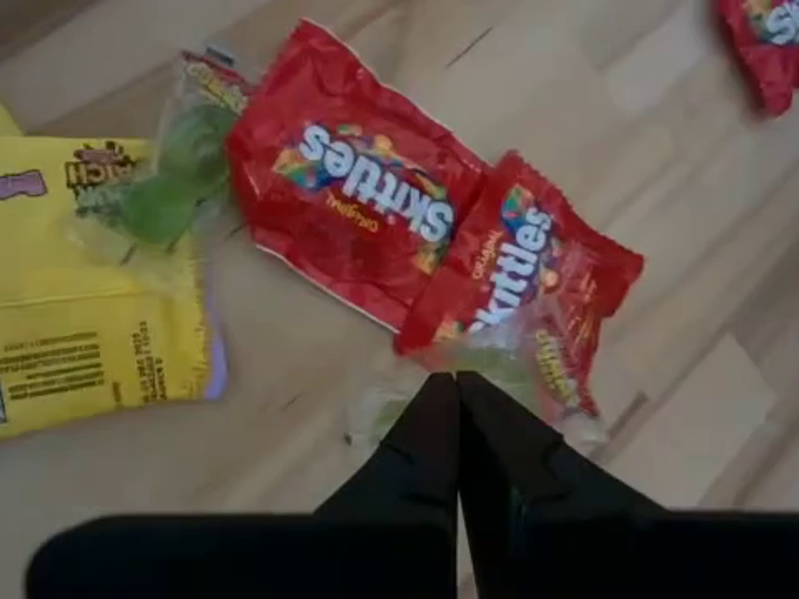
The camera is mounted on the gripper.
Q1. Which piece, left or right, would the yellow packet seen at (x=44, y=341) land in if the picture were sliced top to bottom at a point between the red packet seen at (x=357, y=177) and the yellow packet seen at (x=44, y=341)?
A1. Left.

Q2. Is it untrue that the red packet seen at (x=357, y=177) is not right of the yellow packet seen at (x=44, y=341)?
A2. Yes.

